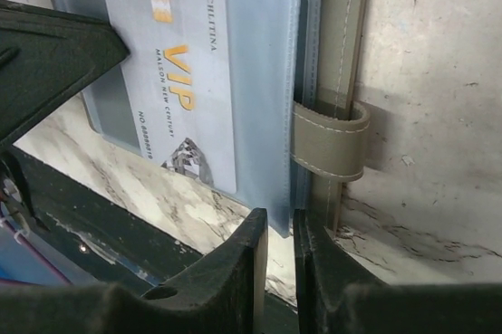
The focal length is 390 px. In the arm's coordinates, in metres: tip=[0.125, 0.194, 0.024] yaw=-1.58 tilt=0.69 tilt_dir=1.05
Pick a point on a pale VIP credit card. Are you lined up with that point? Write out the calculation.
Pale VIP credit card: at (165, 5)
Spot straight below the gripper: (303, 197)
Error right in the picture ~ -0.050 m
Error up in the picture ~ 0.071 m
Picture right, in the arm's axes = (cos(yaw), sin(yaw)) = (cos(-1.58), sin(-1.58)) = (-0.009, -1.000)
Picture up, in the arm's axes = (-sin(yaw), cos(yaw)) = (1.000, -0.009)
Move = error right * picture right + error up * picture up = -0.050 * (-0.009, -1.000) + 0.071 * (1.000, -0.009) = (0.071, 0.049) m
New position = tip + move = (0.125, 0.194) + (0.071, 0.049) = (0.196, 0.243) m
Distance to move = sqrt(0.071**2 + 0.049**2) = 0.086 m
Lined up (within 0.02 m)? 0.086 >= 0.02, so no
